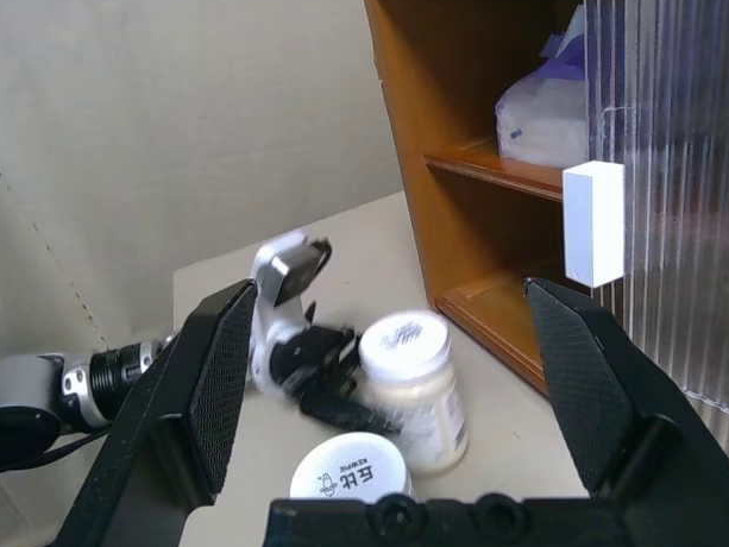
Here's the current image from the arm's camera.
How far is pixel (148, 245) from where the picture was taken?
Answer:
Somewhere near 32.8 inches.
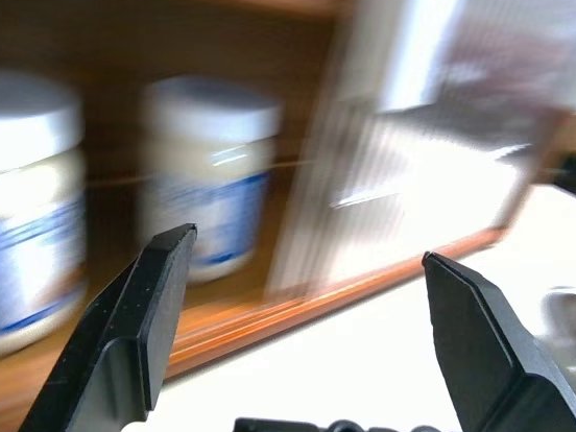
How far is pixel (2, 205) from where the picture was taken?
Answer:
Somewhere near 5.5 inches.
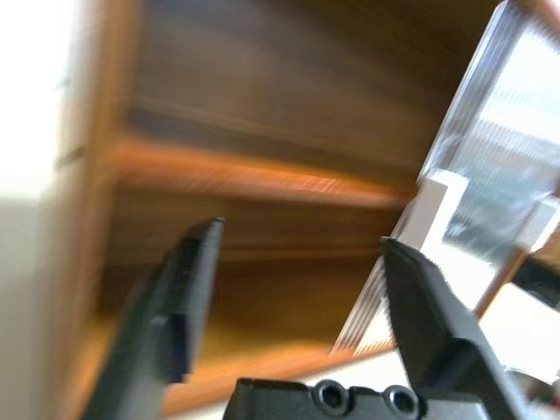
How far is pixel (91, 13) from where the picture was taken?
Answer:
Somewhere near 3.8 inches.
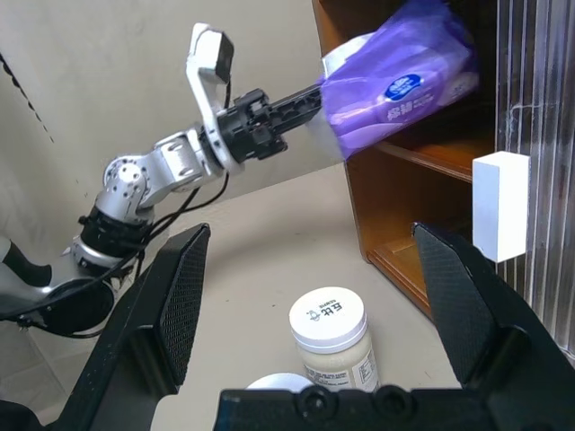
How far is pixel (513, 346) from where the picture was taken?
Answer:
Somewhere near 2.7 inches.
